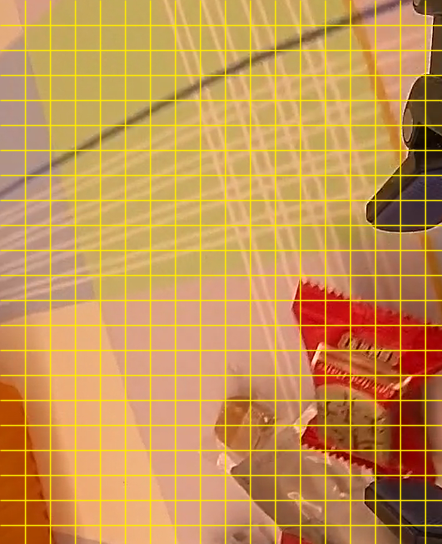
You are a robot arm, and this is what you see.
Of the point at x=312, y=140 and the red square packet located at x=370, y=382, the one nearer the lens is the red square packet located at x=370, y=382.
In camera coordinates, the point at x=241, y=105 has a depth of 22.7 cm.
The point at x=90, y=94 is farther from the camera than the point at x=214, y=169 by 3.8 cm.
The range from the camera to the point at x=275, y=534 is 25.9 cm.
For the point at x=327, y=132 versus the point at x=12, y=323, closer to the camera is the point at x=327, y=132.
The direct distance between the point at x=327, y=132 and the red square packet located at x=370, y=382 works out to 8.6 cm.
